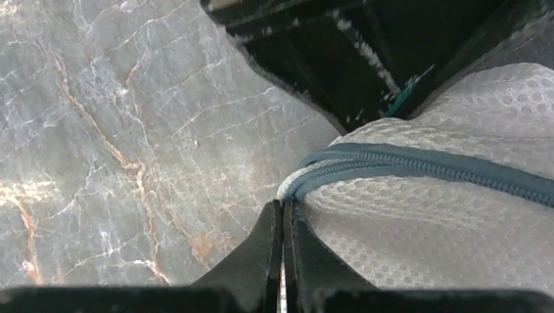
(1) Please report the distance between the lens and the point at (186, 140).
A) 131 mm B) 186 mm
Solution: B) 186 mm
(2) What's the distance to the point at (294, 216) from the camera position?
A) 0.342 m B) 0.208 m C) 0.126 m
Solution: C) 0.126 m
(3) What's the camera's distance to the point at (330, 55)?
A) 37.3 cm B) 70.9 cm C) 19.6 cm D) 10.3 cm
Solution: D) 10.3 cm
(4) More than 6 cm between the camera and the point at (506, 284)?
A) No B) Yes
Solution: B) Yes
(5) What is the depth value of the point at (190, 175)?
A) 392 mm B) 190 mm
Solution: B) 190 mm
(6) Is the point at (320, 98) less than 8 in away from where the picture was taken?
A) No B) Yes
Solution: B) Yes
